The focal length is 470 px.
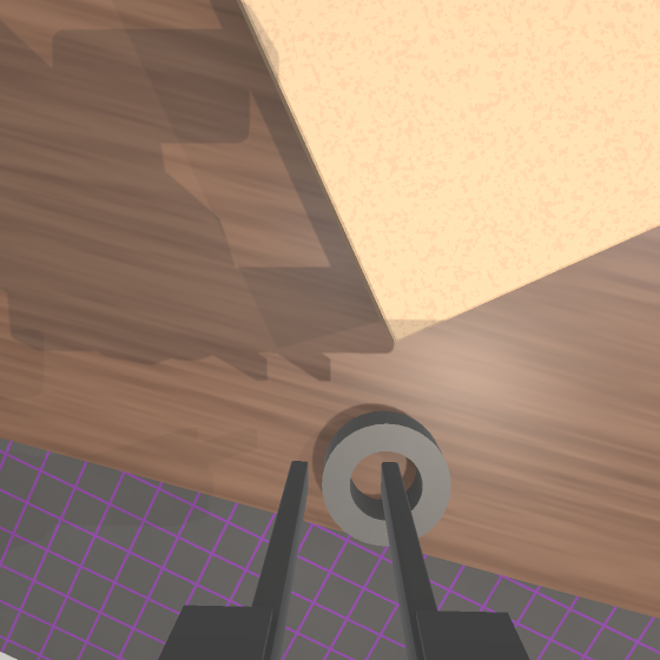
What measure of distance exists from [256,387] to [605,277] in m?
0.17

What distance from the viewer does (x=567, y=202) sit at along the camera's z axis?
0.14m

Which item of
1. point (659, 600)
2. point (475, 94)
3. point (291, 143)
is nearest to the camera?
point (475, 94)

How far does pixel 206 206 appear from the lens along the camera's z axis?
21.5cm

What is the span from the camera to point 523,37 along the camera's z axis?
0.14 meters

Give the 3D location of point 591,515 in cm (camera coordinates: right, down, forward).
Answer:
(12.5, 8.9, 22.6)

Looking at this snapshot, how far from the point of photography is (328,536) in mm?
235

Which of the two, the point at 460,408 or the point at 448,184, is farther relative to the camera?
the point at 460,408

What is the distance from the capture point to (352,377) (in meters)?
0.22

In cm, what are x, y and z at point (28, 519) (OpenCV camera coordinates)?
(-15.3, 9.6, 24.0)

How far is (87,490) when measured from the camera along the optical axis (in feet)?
0.78

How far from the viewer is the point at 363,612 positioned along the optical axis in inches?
9.42

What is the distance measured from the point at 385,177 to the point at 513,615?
22.3cm

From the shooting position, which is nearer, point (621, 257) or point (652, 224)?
point (652, 224)

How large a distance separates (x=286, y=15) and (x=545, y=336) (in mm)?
165

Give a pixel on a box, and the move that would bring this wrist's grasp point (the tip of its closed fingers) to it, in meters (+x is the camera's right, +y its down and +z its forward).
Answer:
[470, 137], offset (0.038, -0.103, -0.002)

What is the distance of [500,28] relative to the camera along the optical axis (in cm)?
13.9

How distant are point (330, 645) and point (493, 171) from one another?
23.7 centimetres
